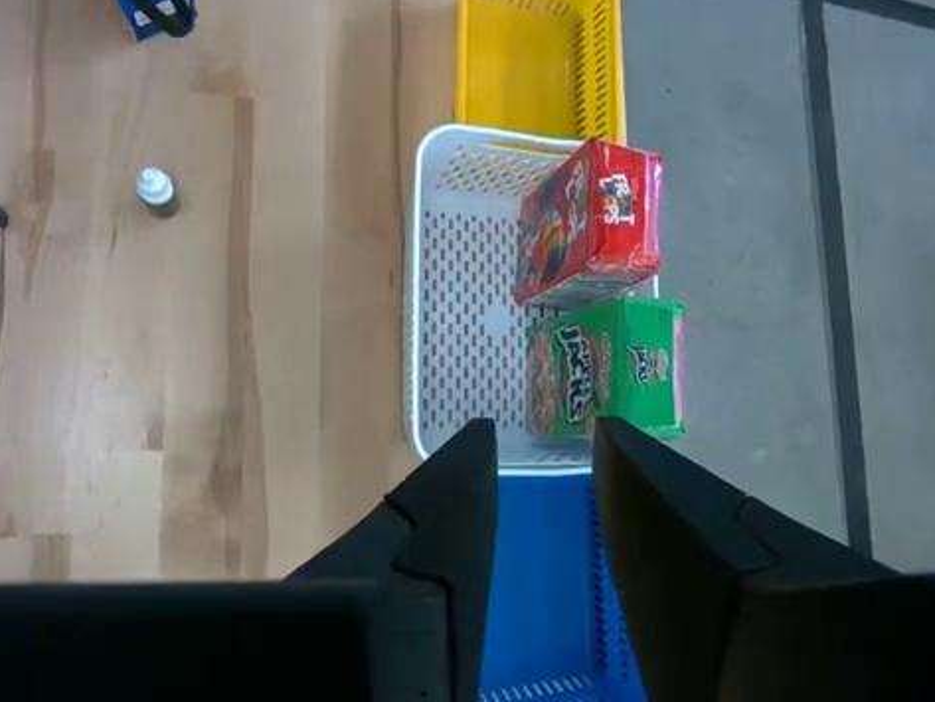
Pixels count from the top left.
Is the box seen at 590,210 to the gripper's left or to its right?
right
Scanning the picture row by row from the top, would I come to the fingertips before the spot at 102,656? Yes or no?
yes
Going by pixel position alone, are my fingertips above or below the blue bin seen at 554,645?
above
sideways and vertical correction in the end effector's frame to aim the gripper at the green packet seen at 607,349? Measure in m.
right: 0.048 m, then down: 0.070 m
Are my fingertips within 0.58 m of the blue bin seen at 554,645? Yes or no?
yes
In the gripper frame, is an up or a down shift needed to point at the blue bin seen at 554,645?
down
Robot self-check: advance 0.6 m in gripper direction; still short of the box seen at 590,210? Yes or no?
no
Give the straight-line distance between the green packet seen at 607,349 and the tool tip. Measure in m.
0.241 m
